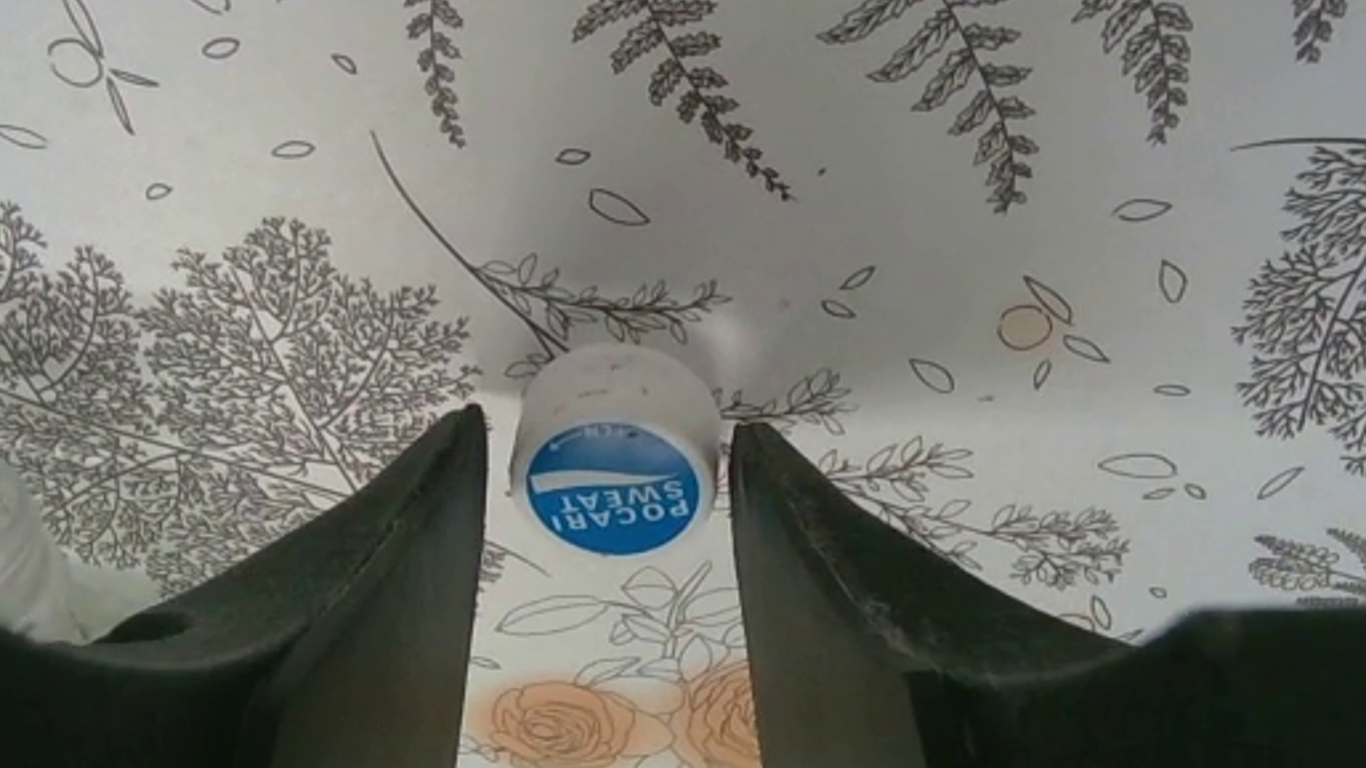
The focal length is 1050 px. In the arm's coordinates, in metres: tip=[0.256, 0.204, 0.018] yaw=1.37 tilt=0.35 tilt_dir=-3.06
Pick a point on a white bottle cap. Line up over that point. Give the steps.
White bottle cap: at (617, 447)
Spot straight below the gripper: (606, 438)
Offset right in the image ≈ 0.001 m
Offset up in the image ≈ 0.003 m
Image right, in the arm's axes = (cos(yaw), sin(yaw)) = (cos(1.37), sin(1.37)) = (0.199, 0.980)
Image up, in the arm's axes = (-sin(yaw), cos(yaw)) = (-0.980, 0.199)
Move = offset right × image right + offset up × image up = 0.001 × (0.199, 0.980) + 0.003 × (-0.980, 0.199) = (-0.003, 0.002) m
Goal = tip + move = (0.256, 0.204) + (-0.003, 0.002) = (0.253, 0.206) m
Length of the move = √((-0.003)² + 0.002²) = 0.004 m
Lined up to begin with (within 0.02 m)? 0.004 < 0.02, so yes
